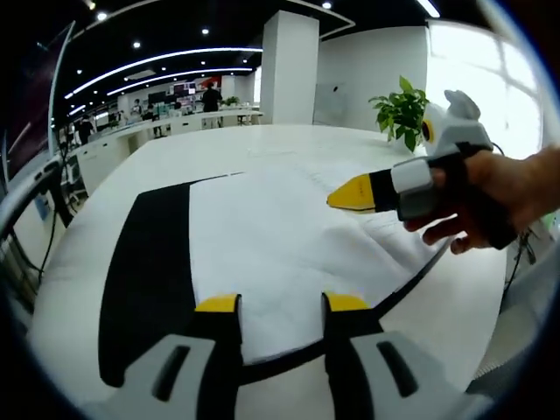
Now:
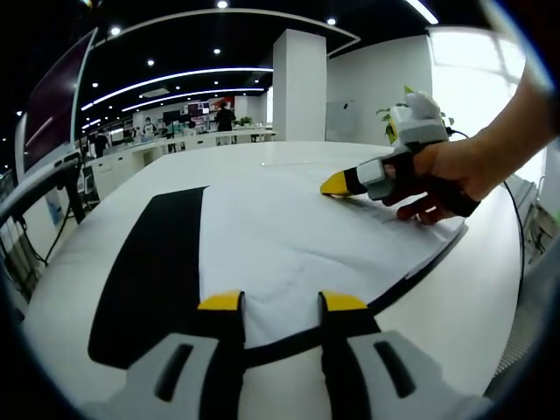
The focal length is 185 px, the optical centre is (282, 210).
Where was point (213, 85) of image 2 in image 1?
[200, 65]
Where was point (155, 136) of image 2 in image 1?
[140, 118]
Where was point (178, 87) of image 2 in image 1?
[164, 68]
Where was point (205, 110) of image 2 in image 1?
[191, 91]
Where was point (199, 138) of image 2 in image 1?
[185, 120]
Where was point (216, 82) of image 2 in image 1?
[203, 62]
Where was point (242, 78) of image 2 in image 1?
[230, 57]
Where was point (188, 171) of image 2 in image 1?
[174, 161]
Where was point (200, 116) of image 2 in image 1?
[186, 97]
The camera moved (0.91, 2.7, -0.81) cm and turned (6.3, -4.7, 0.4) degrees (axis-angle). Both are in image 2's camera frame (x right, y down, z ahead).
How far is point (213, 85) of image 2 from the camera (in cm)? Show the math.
Same point in image 1: (200, 65)
Lens distortion: too large to triangulate
Depth by eye ≈ 510.8 cm
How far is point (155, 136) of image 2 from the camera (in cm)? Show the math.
Same point in image 1: (140, 118)
Lens distortion: too large to triangulate
Depth by eye ≈ 434.4 cm
